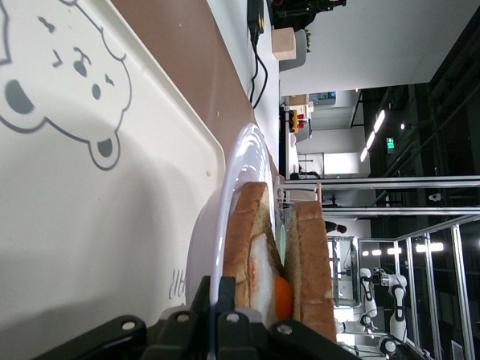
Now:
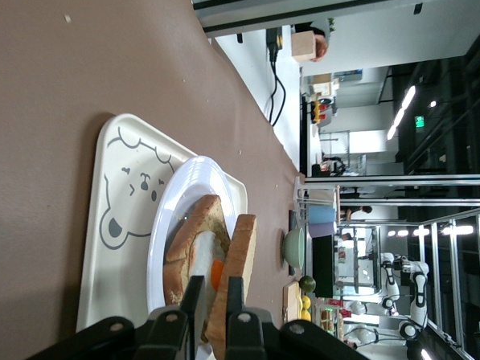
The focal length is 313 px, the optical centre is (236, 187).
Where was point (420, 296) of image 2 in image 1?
[399, 309]
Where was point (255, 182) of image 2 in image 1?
hidden
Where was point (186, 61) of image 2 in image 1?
out of view
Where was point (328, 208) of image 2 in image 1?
hidden
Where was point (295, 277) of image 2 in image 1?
hidden
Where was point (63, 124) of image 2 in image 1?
out of view
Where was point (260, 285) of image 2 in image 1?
hidden
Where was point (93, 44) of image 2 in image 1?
out of view
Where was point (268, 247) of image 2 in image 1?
hidden
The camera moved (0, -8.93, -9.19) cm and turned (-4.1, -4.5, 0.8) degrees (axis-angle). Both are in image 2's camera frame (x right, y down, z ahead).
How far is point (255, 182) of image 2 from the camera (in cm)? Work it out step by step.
Same point in image 1: hidden, so can't triangulate
Depth by eye ≈ 69.0 cm
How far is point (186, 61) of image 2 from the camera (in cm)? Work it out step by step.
Same point in image 1: out of view, so can't triangulate
Depth by eye ≈ 38.2 cm
